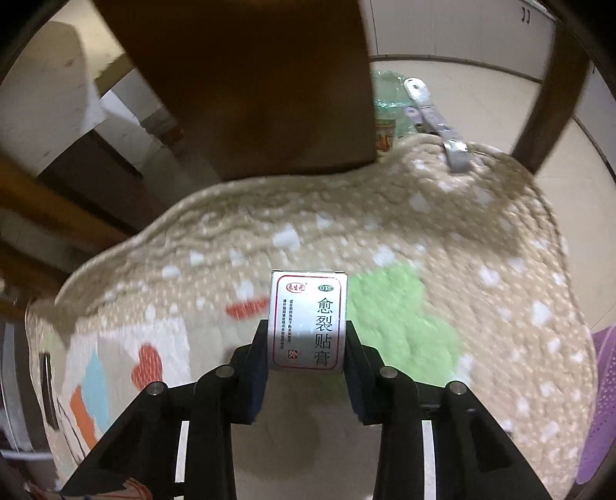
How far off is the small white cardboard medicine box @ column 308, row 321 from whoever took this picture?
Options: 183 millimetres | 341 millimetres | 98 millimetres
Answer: 98 millimetres
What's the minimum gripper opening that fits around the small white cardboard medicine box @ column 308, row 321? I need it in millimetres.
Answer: 32 millimetres
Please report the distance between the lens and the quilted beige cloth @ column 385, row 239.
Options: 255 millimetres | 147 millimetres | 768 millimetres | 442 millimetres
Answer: 147 millimetres
